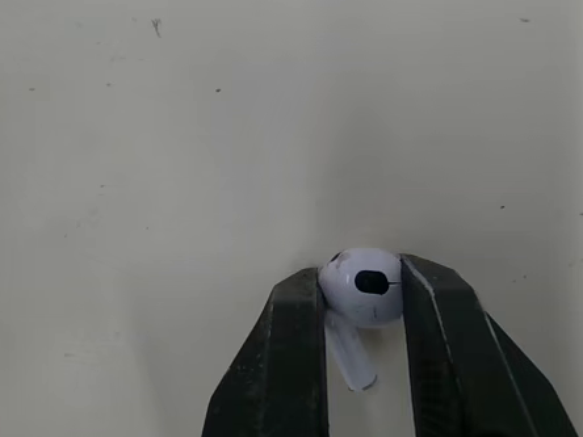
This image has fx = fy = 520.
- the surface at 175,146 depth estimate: 10.1 cm
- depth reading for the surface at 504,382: 6.3 cm
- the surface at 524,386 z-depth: 6.3 cm
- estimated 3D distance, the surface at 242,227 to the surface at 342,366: 3.4 cm
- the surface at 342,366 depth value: 9.9 cm
